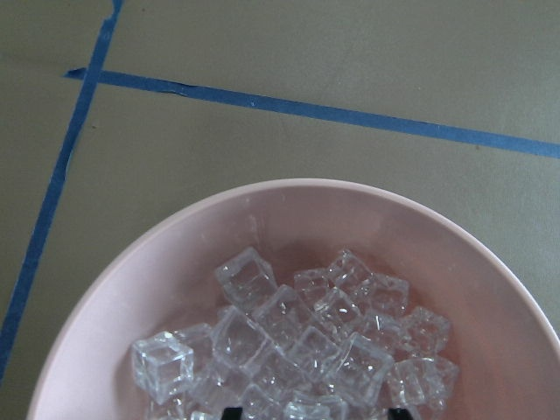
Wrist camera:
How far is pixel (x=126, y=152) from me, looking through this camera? around 268mm
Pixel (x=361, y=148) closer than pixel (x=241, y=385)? no
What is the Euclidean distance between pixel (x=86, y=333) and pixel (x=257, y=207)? around 84mm
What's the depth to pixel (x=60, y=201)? around 260mm
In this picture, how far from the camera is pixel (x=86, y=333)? around 158mm
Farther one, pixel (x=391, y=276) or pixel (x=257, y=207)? pixel (x=391, y=276)
